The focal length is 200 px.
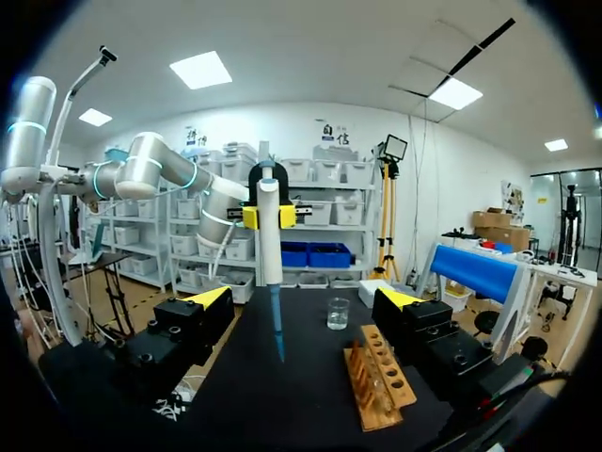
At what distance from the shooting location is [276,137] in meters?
2.44

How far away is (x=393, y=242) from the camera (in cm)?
249.8

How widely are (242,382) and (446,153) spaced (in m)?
3.55

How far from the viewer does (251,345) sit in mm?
423

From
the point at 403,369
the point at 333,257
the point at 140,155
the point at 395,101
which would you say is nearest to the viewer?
the point at 403,369

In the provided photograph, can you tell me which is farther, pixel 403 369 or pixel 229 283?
pixel 229 283

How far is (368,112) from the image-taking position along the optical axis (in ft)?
7.98

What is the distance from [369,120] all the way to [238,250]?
2402 millimetres

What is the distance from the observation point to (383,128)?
2445 millimetres

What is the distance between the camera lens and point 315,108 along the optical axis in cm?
242.9

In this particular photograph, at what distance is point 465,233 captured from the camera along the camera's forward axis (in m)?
2.52

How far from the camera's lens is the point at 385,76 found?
5.455ft

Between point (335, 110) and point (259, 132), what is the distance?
1.09 m

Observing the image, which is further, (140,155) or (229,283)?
(229,283)

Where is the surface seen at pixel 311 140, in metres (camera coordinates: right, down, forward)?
(0.087, -1.037, 2.447)

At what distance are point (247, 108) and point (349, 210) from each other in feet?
6.61

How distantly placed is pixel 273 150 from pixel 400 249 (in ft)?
7.11

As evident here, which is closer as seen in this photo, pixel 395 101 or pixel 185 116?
pixel 395 101

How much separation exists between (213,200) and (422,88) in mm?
2599

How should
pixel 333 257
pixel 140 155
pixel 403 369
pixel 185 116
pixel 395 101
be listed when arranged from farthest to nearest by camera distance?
pixel 185 116
pixel 395 101
pixel 333 257
pixel 140 155
pixel 403 369

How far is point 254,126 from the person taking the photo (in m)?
2.44

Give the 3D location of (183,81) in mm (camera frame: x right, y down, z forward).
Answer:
(-1438, -1647, 1588)

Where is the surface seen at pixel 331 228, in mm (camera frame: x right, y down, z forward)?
(258, 77, 1929)
